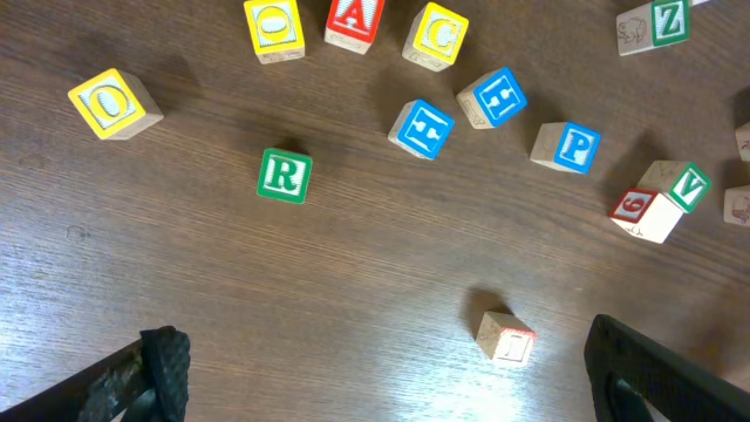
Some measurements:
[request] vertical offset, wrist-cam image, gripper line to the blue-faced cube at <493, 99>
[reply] up: 2.8 cm
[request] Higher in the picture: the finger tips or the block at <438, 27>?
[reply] the block at <438, 27>
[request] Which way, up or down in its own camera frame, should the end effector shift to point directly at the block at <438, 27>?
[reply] up
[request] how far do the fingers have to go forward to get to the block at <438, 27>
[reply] around 19.7 cm
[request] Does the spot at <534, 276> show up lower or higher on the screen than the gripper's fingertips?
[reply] higher
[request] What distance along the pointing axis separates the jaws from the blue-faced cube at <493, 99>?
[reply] around 19.2 cm
